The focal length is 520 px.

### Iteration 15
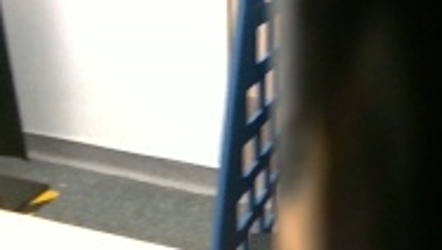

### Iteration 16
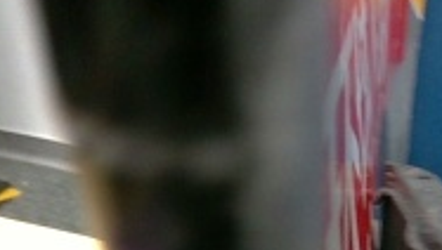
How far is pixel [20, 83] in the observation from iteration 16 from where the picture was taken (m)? About 1.70 m.
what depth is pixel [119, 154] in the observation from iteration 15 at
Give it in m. 1.76 m from the camera.
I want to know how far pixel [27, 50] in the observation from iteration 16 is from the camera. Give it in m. 1.64 m or so.
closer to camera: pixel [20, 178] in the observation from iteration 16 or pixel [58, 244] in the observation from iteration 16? Closer: pixel [58, 244] in the observation from iteration 16
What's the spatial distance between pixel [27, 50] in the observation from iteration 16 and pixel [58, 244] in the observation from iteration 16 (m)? Straight line: 1.33 m.
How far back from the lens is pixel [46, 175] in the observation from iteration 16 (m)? Its depth is about 1.71 m.
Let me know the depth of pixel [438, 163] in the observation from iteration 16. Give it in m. Its depth is about 0.23 m.
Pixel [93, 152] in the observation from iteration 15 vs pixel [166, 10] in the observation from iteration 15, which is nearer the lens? Pretty sure it's pixel [166, 10] in the observation from iteration 15.
